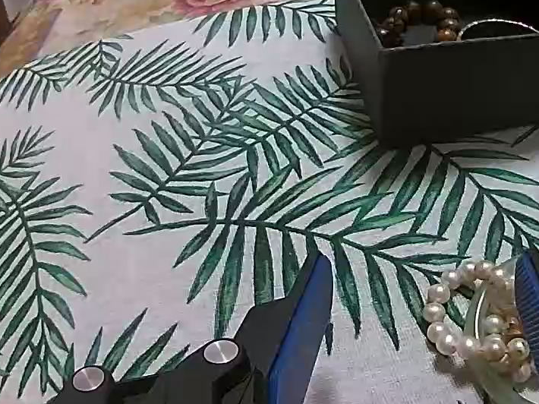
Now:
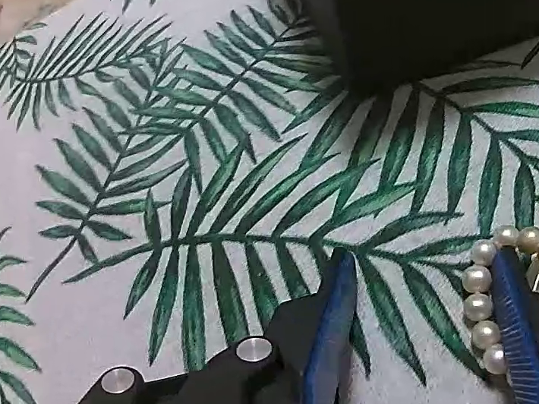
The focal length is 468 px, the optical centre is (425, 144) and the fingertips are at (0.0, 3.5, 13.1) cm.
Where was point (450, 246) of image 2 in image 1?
[434, 259]
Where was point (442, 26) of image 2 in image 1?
[455, 105]
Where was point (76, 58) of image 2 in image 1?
[159, 72]
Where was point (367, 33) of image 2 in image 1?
[401, 101]
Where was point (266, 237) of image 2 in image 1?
[300, 230]
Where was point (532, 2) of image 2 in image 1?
[529, 98]
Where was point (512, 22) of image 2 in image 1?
[511, 111]
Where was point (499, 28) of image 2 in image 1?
[501, 114]
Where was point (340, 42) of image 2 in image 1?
[378, 105]
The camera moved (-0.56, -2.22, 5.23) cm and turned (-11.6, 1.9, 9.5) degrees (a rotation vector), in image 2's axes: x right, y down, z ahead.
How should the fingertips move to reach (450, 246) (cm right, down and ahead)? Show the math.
Same point in image 1: (434, 259)
Lens distortion: small
Corrected for the turn = (434, 259) rotated by (11.6, -1.9, -9.5) degrees = (429, 161)
Shift in y = 161 - 246 = -85 px
Pixels from centre = 161 - 144 = 17 px
Depth = (focal length * move down - pixels from centre * move ahead) / shift = (468 * (-2.22) - 17 * 5.23) / (-85) = (-1038.96 - 88.91) / (-85) = -1127.87 / (-85) = 13.3 cm
Right of the camera = (x - centre x) * depth / focal length = (450 - 425) * 13.3 / 468 = 0.7 cm
Down from the camera = (y - centre y) * depth / focal length = (246 - 144) * 13.3 / 468 = 2.9 cm
Offset = (right, down, depth) - fingertips = (0.7, 2.9, 13.3) - (0.0, 3.5, 13.1) = (0.7, -0.6, 0.2) cm
If I closed now, would that point be between the fingertips? yes
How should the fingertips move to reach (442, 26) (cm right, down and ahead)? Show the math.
Same point in image 1: (455, 105)
Lens distortion: too large to triangulate
Estimated depth ~ 15.2 cm
Right of the camera = (x - centre x) * depth / focal length = (442 - 425) * 15.2 / 468 = 0.6 cm
Down from the camera = (y - centre y) * depth / focal length = (26 - 144) * 15.2 / 468 = -3.8 cm
Offset = (right, down, depth) - fingertips = (0.6, -3.8, 15.2) - (0.0, 3.5, 13.1) = (0.6, -7.3, 2.1) cm
If I closed now, would that point be between the fingertips? no
